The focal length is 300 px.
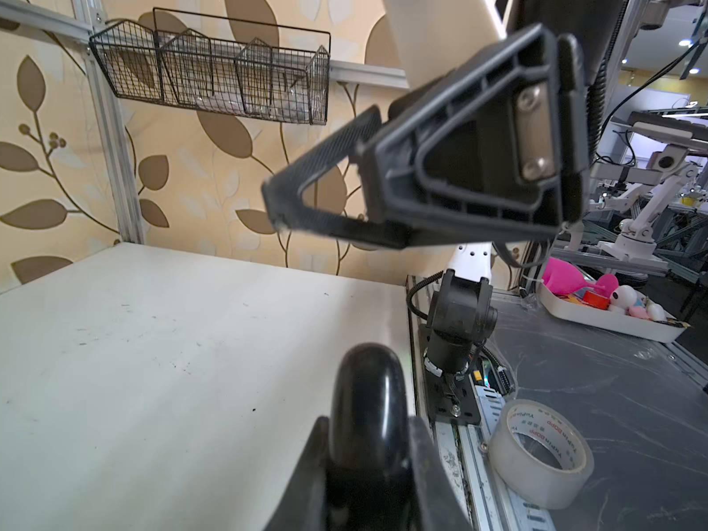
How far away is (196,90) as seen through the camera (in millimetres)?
597

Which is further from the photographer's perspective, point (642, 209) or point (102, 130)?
point (642, 209)

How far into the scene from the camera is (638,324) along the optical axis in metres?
0.590

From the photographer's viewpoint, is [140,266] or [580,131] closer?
[580,131]

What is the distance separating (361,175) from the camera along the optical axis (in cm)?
7.2

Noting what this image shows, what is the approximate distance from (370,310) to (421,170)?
0.538m

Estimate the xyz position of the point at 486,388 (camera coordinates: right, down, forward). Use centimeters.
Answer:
(20.4, 17.5, 44.0)

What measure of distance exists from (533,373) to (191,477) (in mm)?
492

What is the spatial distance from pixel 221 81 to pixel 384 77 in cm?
32.0

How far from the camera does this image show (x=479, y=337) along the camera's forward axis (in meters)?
0.376

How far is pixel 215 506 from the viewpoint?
11.27 inches

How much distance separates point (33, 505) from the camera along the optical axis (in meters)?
0.279

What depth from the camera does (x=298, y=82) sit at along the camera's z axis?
564 mm

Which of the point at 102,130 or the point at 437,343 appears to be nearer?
the point at 437,343

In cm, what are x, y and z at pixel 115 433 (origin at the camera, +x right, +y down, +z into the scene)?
(-26.0, 17.2, 34.0)

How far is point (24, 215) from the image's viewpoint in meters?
0.581

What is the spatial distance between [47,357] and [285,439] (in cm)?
35.1
